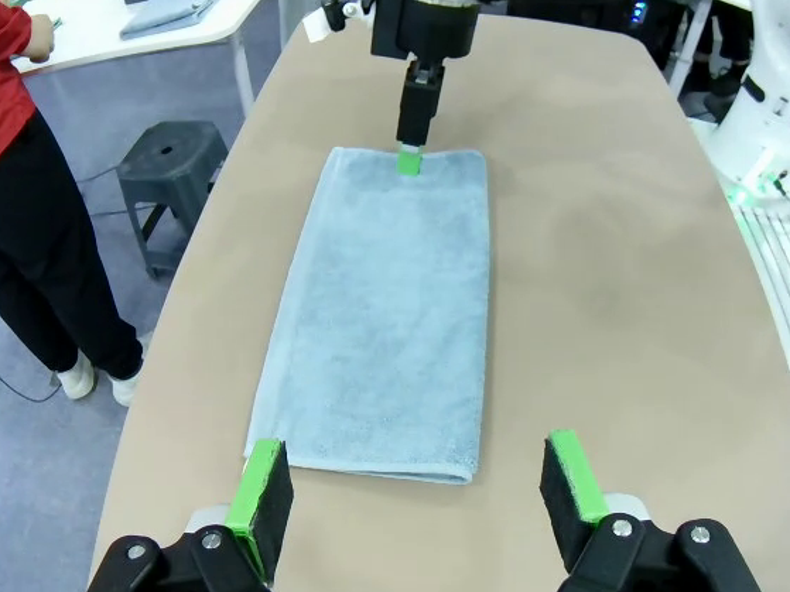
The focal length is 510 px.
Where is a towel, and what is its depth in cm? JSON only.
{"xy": [382, 321], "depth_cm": 42.5}
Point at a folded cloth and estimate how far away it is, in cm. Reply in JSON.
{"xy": [174, 13], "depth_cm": 75.1}
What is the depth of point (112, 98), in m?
2.19
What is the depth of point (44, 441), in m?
1.22
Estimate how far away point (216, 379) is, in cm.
39.4
